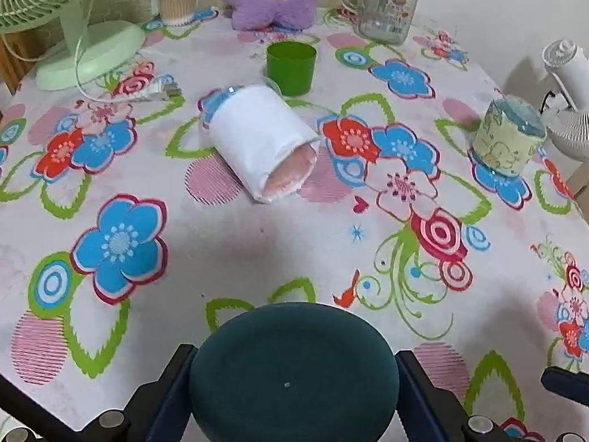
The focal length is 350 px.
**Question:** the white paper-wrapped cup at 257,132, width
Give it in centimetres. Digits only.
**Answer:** 6.1

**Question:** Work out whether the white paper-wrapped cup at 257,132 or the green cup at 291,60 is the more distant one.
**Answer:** green cup

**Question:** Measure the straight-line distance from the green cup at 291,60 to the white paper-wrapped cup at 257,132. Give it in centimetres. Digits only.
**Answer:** 13.1

